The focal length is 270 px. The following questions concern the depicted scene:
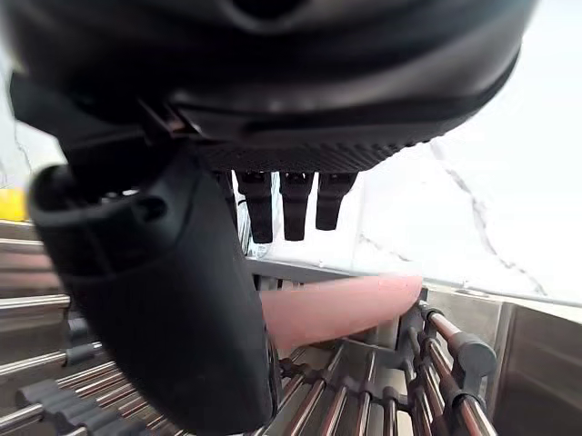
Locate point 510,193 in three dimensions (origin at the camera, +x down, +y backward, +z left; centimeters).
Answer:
(-5.4, -42.0, -33.7)

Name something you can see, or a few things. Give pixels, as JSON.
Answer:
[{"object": "pink plate", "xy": [341, 304]}]

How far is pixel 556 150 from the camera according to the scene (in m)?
0.400

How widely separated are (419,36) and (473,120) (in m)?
0.517

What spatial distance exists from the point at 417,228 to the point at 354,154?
451 millimetres

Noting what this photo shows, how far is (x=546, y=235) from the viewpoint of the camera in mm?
396

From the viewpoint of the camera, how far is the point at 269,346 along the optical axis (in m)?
0.085

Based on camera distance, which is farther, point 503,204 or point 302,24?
point 503,204

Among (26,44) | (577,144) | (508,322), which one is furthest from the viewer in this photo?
(577,144)

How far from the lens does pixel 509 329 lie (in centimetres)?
26.9

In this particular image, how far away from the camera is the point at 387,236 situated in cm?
49.7

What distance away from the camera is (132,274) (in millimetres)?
49

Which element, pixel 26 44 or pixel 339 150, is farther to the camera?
pixel 339 150

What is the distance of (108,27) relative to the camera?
1.50 inches

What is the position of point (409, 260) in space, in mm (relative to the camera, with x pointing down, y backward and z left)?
(56, -476, -207)

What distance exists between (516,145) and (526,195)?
80mm

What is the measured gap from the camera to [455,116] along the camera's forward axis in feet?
0.190
